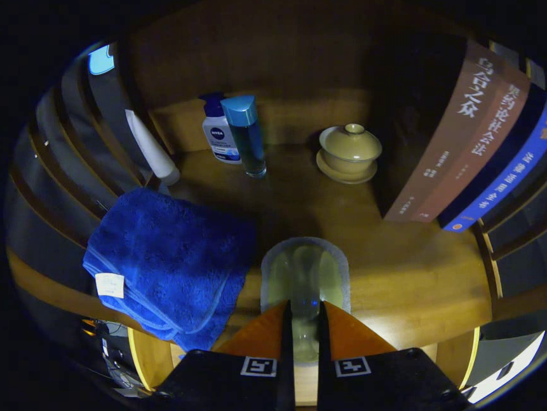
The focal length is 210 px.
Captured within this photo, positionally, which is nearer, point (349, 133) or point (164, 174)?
point (349, 133)

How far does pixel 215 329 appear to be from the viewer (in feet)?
0.559

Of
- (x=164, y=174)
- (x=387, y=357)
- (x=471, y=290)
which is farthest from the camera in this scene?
(x=164, y=174)

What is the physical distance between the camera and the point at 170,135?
338mm

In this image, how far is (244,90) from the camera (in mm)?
253

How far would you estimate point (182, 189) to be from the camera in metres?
0.324

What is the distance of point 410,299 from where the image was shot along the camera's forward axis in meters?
0.172

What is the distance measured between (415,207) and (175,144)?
417 mm

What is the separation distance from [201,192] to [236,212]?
0.078m

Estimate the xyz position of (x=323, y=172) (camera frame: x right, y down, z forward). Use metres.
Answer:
(0.069, -0.055, 0.284)

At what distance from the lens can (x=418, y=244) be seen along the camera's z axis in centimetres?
21.0

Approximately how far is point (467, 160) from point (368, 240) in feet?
0.514

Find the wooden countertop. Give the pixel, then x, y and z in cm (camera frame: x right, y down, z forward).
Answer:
(405, 270), at (15.1, 8.6, 19.5)

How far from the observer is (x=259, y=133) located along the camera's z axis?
0.251 m

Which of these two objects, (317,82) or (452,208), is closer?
(452,208)

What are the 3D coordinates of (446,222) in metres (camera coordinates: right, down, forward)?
(0.225, 0.022, 0.204)

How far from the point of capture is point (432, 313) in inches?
6.07

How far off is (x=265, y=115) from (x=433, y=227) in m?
0.307

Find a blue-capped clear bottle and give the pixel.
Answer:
(247,137)

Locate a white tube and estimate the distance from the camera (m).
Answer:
(152,147), 0.259 m
